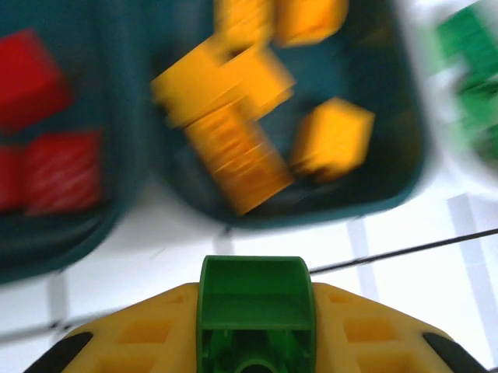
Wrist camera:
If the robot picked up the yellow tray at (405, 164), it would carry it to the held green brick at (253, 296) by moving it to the left in the frame.
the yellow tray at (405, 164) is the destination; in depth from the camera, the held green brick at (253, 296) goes farther
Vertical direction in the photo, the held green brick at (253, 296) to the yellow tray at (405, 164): up.
